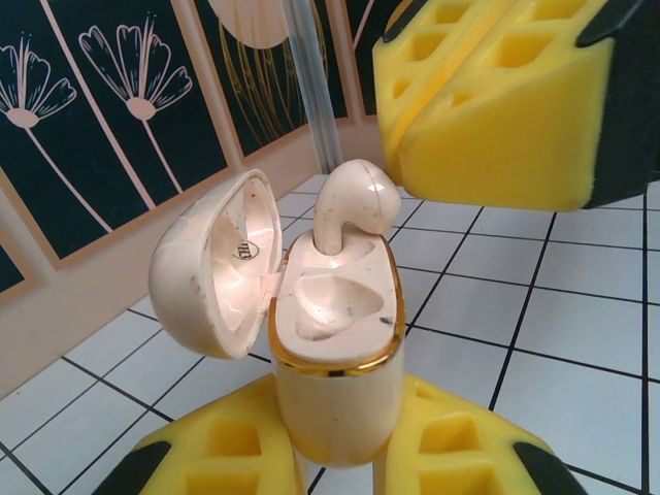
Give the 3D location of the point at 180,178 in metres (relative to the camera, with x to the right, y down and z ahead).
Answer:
(-0.232, -0.112, 0.643)

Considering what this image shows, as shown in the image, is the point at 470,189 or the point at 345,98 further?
the point at 345,98

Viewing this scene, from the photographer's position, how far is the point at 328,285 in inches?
3.09

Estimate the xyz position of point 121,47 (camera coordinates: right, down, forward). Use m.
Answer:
(-0.279, -0.273, 0.546)

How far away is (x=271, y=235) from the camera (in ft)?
0.33

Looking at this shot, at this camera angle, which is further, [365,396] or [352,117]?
[352,117]

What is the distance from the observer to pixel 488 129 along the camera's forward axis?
7.6 cm

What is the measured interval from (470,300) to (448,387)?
0.12 m

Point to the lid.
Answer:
[211, 263]

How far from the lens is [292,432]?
70mm

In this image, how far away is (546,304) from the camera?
41.7 cm

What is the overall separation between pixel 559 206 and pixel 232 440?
0.263 ft

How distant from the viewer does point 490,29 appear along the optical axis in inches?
3.64

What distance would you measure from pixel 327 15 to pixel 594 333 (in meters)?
0.72

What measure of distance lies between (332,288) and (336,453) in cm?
2.9

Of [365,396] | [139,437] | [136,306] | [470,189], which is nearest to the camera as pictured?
[365,396]

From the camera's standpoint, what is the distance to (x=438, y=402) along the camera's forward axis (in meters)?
0.08

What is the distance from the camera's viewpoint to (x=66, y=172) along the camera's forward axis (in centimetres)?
50.7
